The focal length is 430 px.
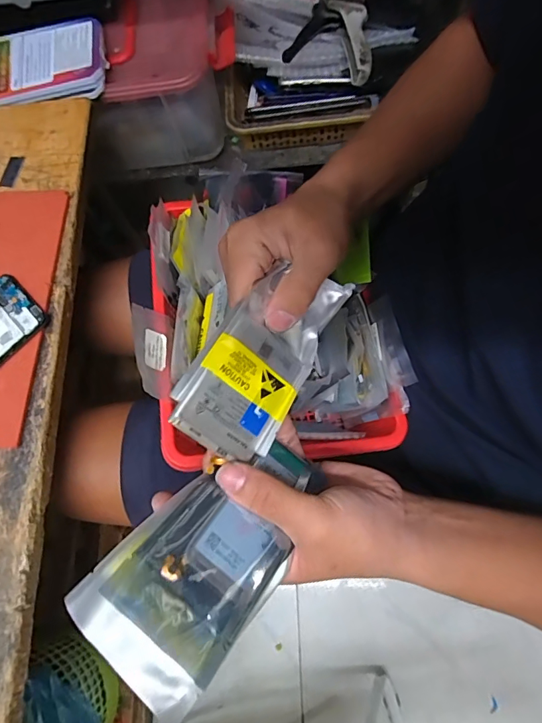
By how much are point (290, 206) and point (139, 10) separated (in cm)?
44.2

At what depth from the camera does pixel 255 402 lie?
269mm

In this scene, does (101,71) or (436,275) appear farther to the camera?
(101,71)

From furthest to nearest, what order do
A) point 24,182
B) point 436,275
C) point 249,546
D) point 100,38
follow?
point 100,38 → point 24,182 → point 436,275 → point 249,546

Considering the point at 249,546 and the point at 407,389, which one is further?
the point at 407,389

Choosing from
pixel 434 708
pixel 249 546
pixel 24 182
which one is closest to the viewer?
pixel 249 546

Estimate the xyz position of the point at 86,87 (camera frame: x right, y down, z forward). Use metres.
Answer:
(-0.209, -0.312, 0.476)

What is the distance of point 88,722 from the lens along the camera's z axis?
619 millimetres

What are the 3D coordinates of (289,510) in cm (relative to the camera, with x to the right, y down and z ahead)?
(1.0, 8.4, 24.4)

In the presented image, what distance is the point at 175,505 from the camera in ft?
0.835

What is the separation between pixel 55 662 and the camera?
66.1 centimetres

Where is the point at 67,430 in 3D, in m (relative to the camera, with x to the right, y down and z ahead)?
(-0.207, 0.070, 0.433)

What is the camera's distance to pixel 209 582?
0.241 metres

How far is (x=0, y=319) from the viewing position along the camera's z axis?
381 mm

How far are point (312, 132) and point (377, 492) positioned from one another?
1.668ft

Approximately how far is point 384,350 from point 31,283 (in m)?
0.329

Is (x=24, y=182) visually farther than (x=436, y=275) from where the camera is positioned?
Yes

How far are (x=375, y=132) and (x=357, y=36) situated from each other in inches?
10.84

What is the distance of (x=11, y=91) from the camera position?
0.475 m

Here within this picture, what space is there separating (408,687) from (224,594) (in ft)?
2.736

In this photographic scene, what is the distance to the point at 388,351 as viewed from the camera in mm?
368

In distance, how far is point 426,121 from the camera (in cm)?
33.6

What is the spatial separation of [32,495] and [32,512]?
13mm
